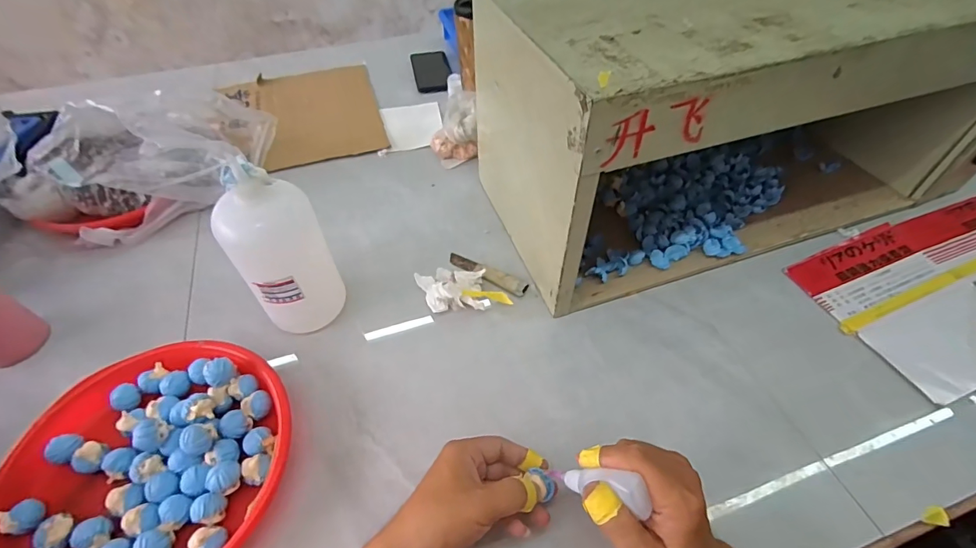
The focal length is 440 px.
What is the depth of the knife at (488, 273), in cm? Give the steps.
Edge pixels: (450, 254), (526, 291)
True span across the line of sight: about 11.1 cm
Span in pixels = sqrt((526 - 450)^2 + (291 - 254)^2) = 85 px
Distance = focal length * true span / span in pixels = 440 * 11.1 / 85 = 57.5 cm
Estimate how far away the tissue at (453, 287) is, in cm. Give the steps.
Edge pixels: (416, 284), (482, 280)
True span across the line of sight: about 8.2 cm
Span in pixels = sqrt((482 - 416)^2 + (284 - 280)^2) = 66 px
Distance = focal length * true span / span in pixels = 440 * 8.2 / 66 = 54.7 cm
